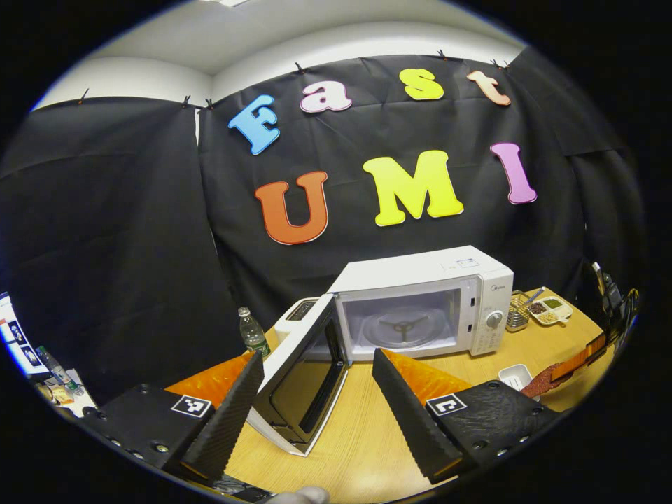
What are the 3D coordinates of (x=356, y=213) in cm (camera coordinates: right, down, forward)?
(7.6, -15.7, 79.7)

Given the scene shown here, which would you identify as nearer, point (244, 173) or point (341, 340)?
point (341, 340)

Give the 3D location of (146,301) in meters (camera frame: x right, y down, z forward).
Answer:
(-0.705, 0.208, 0.595)

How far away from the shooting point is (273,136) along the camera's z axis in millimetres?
792

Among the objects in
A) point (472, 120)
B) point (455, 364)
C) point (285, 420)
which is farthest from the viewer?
point (472, 120)

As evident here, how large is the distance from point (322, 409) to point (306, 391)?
3.07 inches

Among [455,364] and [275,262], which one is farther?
[275,262]

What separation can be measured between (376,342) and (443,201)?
0.588 meters

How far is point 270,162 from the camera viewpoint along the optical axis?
0.816 meters

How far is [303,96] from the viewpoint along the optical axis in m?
0.740

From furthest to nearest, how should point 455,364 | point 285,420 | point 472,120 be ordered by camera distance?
point 472,120 → point 455,364 → point 285,420

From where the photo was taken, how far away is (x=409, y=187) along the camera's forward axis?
29.58 inches

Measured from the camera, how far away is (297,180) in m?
0.808

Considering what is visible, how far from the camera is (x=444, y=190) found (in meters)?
0.724

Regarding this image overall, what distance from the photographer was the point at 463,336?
41.1 centimetres

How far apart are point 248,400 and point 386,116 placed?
966 millimetres

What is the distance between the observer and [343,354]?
0.463 metres

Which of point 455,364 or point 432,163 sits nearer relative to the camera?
point 455,364

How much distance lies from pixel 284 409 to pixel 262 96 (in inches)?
47.54

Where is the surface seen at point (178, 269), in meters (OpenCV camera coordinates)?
(-0.610, 0.073, 0.710)

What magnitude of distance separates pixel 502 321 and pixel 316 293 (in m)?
0.642

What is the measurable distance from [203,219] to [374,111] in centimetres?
86.1

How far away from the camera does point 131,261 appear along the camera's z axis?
566mm
